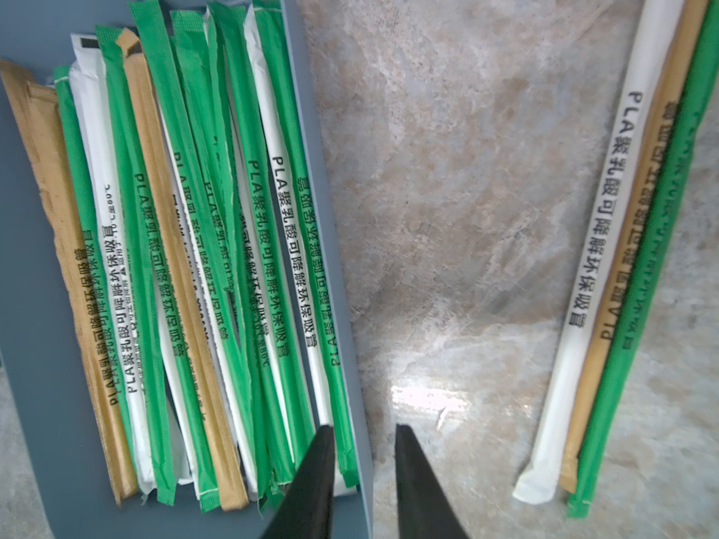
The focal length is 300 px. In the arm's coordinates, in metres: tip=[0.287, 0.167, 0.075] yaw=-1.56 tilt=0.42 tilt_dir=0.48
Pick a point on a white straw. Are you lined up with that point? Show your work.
White straw: pixel (608, 210)
Spot straight below the gripper: (403, 364)
Error right in the image: about 0.086 m
Error up in the image: about 0.071 m
Image right, in the arm's axes = (cos(yaw), sin(yaw)) = (cos(-1.56), sin(-1.56)) = (0.011, -1.000)
Image up, in the arm's axes = (-sin(yaw), cos(yaw)) = (1.000, 0.011)
Move = error right * image right + error up * image up = 0.086 * (0.011, -1.000) + 0.071 * (1.000, 0.011) = (0.072, -0.085) m
New position = tip + move = (0.287, 0.167) + (0.072, -0.085) = (0.359, 0.082) m
Distance to move = sqrt(0.072^2 + (-0.085)^2) = 0.111 m
Lined up (within 0.02 m)? 0.111 >= 0.02, so no
